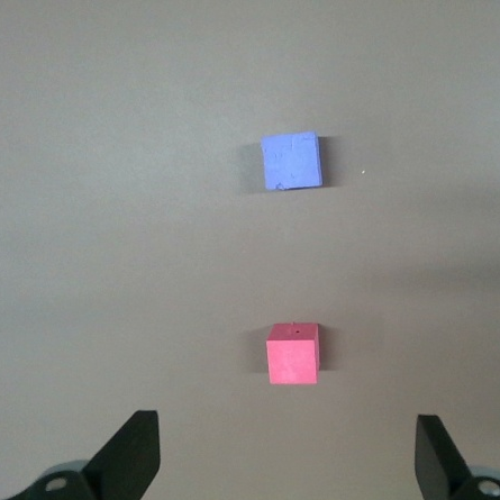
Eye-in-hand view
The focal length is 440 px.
Would the hand remain short of the purple-blue cube near [291, 163] following a 500 millimeters forward move along its axis?
A: Yes
B: No
=> B
What is the fingertip distance to the pinkish-red cube near [291, 355]?
A: 261 millimeters
B: 552 millimeters
C: 380 millimeters
=> C
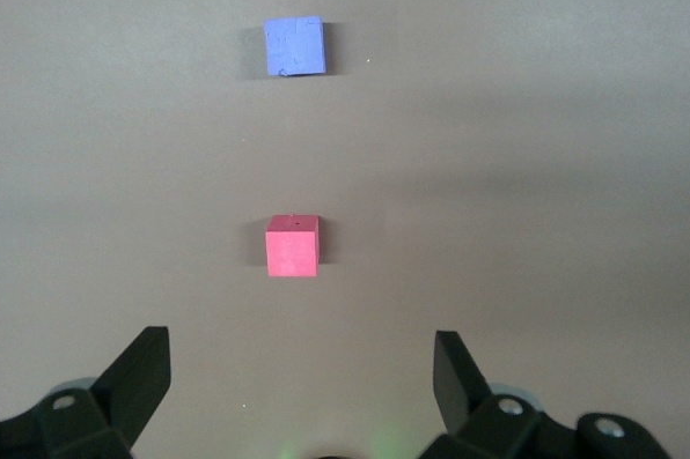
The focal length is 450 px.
Would the hand remain short of the purple-blue cube near [295, 46] following a 790 millimeters forward move along its axis?
A: Yes
B: No
=> B
What is the fingertip distance to the pinkish-red cube near [292, 246]?
A: 824 millimeters
B: 561 millimeters
C: 1209 millimeters
D: 382 millimeters
=> D
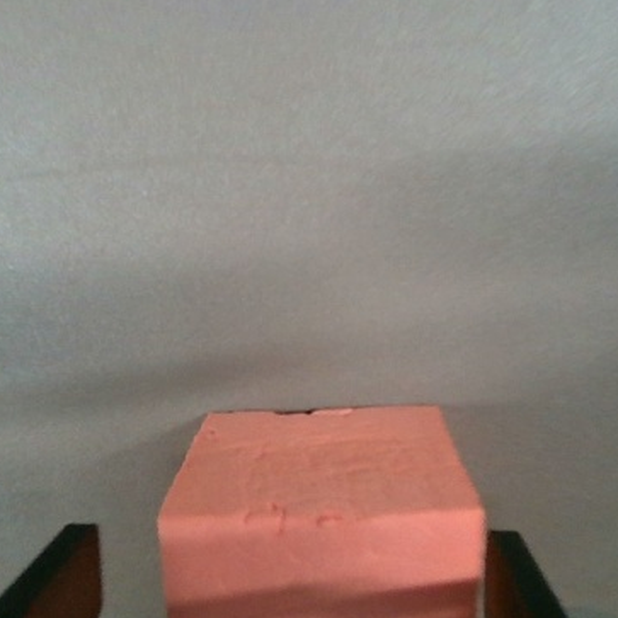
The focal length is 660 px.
What is the fingertip distance to the orange block near [322, 567]?
A: 24 millimeters
B: 35 millimeters
C: 51 millimeters
=> C
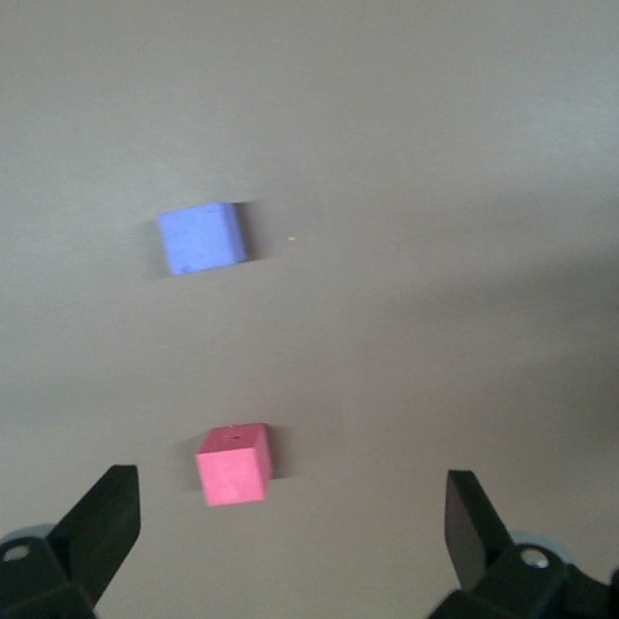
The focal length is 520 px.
What is the fingertip distance to the purple-blue cube near [202, 238]?
A: 207 millimeters
B: 358 millimeters
=> B
